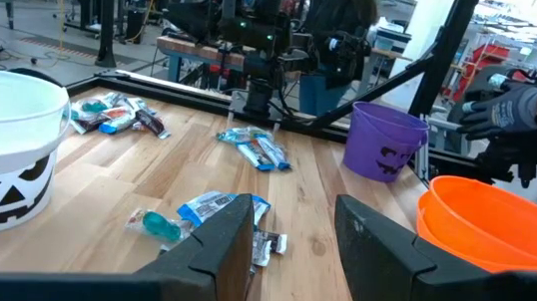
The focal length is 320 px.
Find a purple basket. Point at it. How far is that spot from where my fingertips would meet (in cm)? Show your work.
Where the fingertips would meet: pixel (298, 211), depth ~ 11.0 cm
Purple basket: pixel (387, 133), depth ~ 57.6 cm
Ahead = object depth - fingertip depth = 57.6 - 11.0 = 46.6 cm
Right of the fingertips ~ 20.3 cm
Down from the fingertips ~ -5.9 cm
Total distance = sqrt(ahead**2 + right**2 + down**2) = sqrt(46.6**2 + 20.3**2 + (-5.9)**2) = 51.2 cm
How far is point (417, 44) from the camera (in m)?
4.484
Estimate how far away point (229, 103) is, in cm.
79.4
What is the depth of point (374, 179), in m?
0.614
